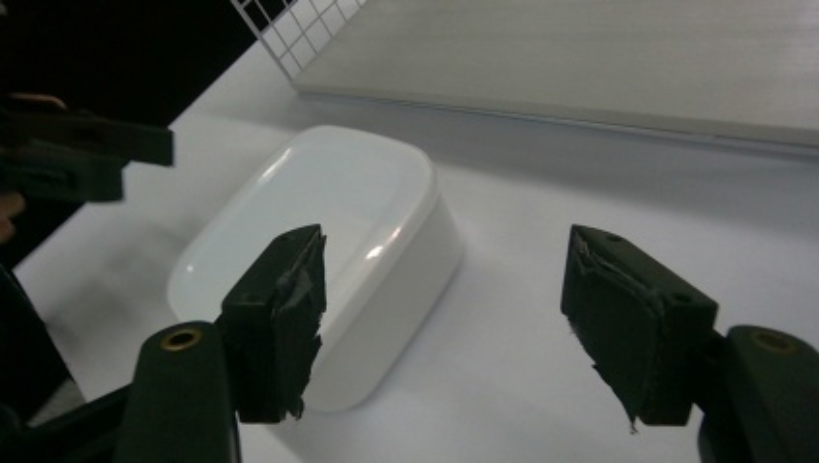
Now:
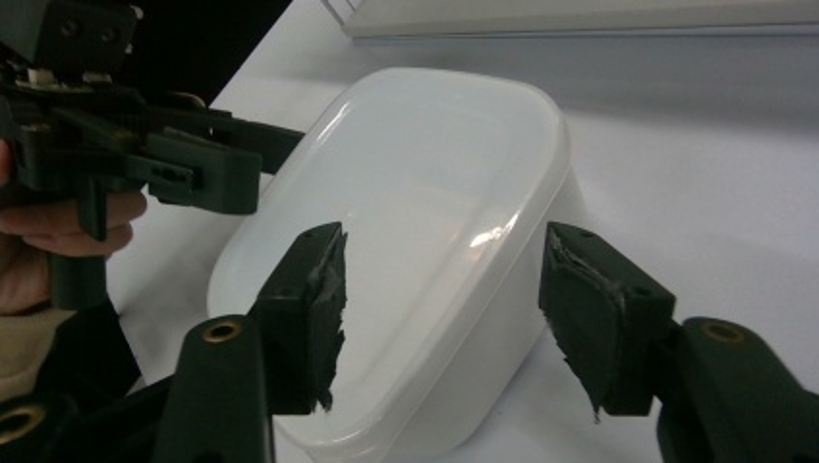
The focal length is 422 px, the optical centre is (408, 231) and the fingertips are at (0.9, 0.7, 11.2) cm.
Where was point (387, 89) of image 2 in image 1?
[322, 141]
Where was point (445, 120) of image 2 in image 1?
[359, 167]
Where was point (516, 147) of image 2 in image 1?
[401, 188]
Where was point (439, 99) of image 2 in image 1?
[357, 152]
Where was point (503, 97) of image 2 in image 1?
[397, 153]
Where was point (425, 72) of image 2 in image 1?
[350, 131]
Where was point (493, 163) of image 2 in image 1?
[386, 198]
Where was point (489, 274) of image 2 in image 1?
[372, 277]
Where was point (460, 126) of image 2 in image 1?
[369, 172]
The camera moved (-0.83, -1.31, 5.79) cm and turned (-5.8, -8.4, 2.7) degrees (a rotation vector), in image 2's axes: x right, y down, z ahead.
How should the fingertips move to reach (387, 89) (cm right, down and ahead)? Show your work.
Match in image 1: (322, 141)
Lens distortion: small, but there's too little parallax to triangulate reliably
Estimated depth: about 16.3 cm
Right of the camera = (x - centre x) * depth / focal length = (387 - 408) * 16.3 / 422 = -0.8 cm
Down from the camera = (y - centre y) * depth / focal length = (89 - 231) * 16.3 / 422 = -5.5 cm
From the fingertips = (right, down, depth) - fingertips = (-0.8, -5.5, 16.3) - (0.9, 0.7, 11.2) = (-1.7, -6.2, 5.1) cm
Between the fingers? no
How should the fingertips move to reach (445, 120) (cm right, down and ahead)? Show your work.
Match in image 1: (359, 167)
Lens distortion: small
With the camera's turn undone = (359, 167) rotated by (5.8, 8.4, -2.7) degrees = (417, 124)
Disparity in x = 417 - 445 = -28 px
Pixels from centre = 417 - 408 = 9 px
Depth = (focal length * move right - pixels from centre * move ahead) / disparity = (422 * (-0.83) - 9 * 5.79) / (-28) = (-350.26 - 52.11) / (-28) = -402.37 / (-28) = 14.4 cm
Right of the camera = (x - centre x) * depth / focal length = (445 - 408) * 14.4 / 422 = 1.3 cm
Down from the camera = (y - centre y) * depth / focal length = (120 - 231) * 14.4 / 422 = -3.8 cm
From the fingertips = (right, down, depth) - fingertips = (1.3, -3.8, 14.4) - (0.9, 0.7, 11.2) = (0.4, -4.5, 3.2) cm
Between the fingers? no
